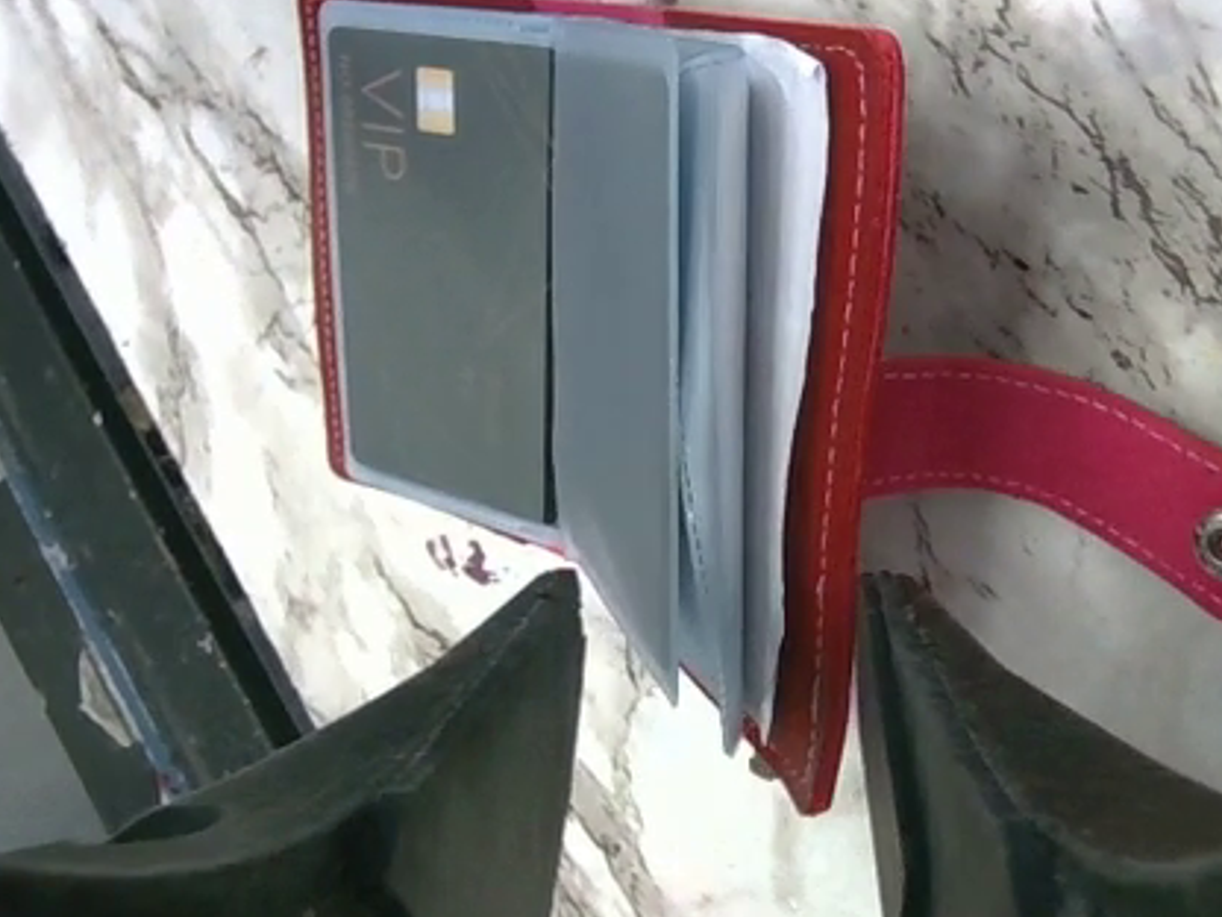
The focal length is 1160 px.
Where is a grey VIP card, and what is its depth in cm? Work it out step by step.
Location: (439, 124)
Edge pixels: (437, 36), (437, 495)
Apparent span = 495 − 36 = 459 px
True span ≈ 8.6 cm
Depth = focal length × true span / apparent span = 1160 × 8.6 / 459 = 21.7 cm
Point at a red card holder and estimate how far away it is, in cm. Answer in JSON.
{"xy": [1208, 521], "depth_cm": 15.2}
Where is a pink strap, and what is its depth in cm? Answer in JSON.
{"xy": [959, 424], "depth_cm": 16.8}
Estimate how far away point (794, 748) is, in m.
0.156
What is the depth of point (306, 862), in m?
0.065
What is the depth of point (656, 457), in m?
0.156
